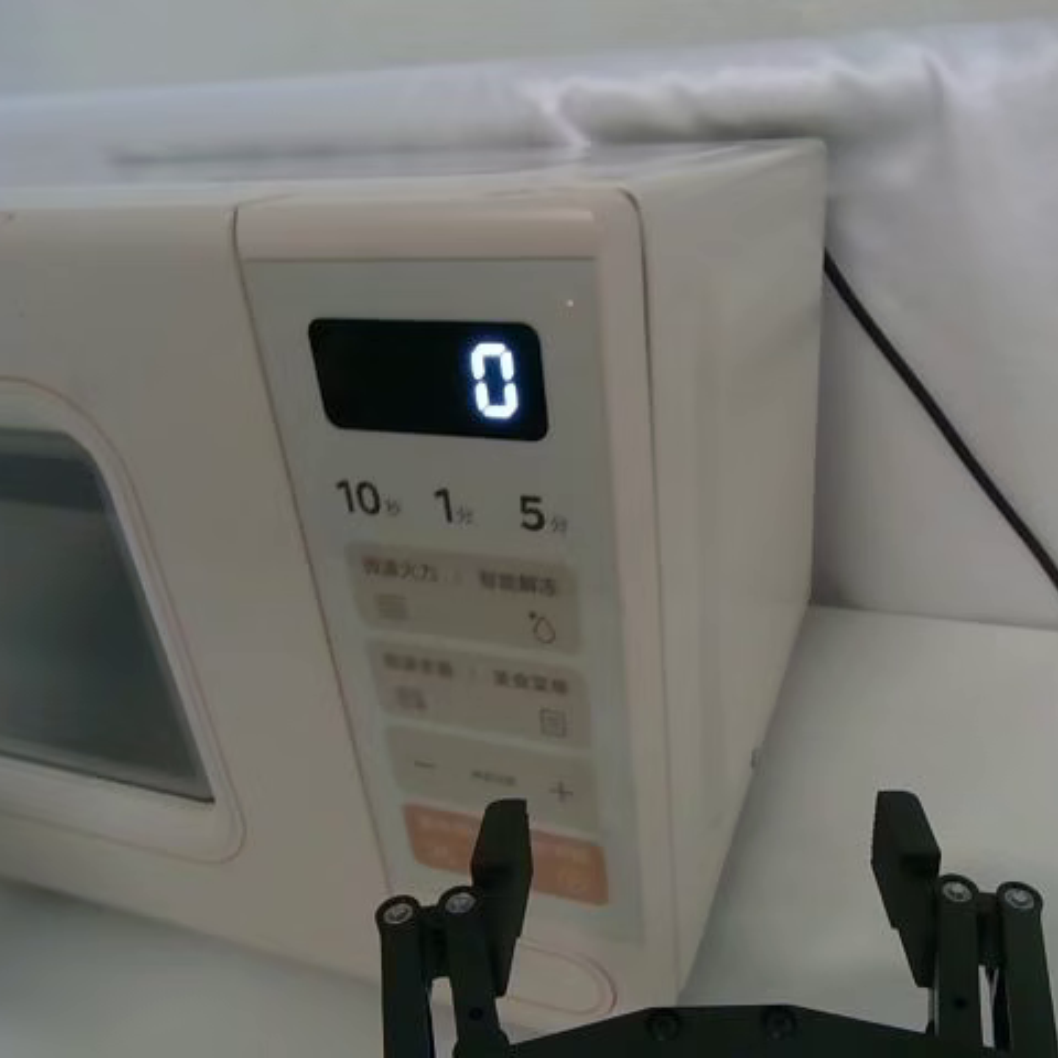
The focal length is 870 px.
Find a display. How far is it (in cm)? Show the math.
Position in the image: (393, 375)
Edges: (427, 433), (430, 322)
Size in the image = √((430 − 427)² + (433 − 322)²) = 111 px
Actual size ≈ 2.2 cm
Distance = focal length × actual size ÷ size in the image = 870 × 2.2 ÷ 111 = 17.2 cm
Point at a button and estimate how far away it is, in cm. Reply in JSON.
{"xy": [463, 596], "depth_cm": 19.4}
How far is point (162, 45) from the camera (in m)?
0.55
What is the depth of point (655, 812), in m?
0.21
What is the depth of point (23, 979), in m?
0.30
